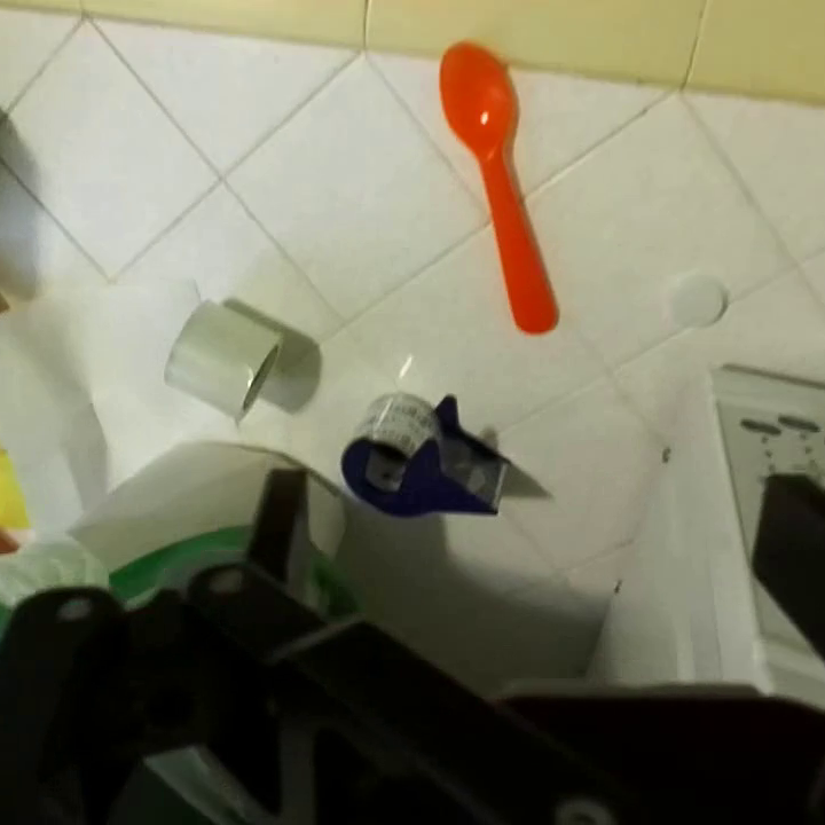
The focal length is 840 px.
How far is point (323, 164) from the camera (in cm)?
45.7
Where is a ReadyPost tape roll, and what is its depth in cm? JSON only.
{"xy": [225, 351], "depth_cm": 47.5}
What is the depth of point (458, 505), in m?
0.478
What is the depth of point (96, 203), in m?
0.504
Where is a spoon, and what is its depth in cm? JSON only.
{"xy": [480, 104], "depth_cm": 41.6}
